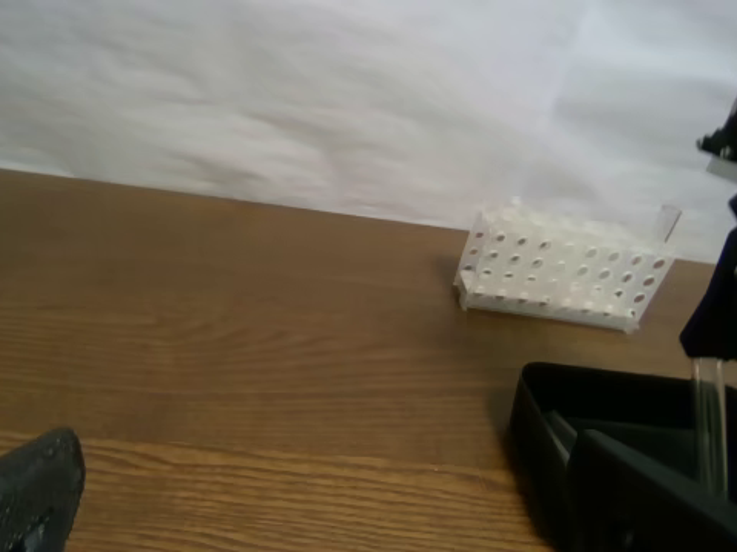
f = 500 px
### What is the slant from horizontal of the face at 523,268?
About 87 deg.

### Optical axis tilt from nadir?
About 60 deg.

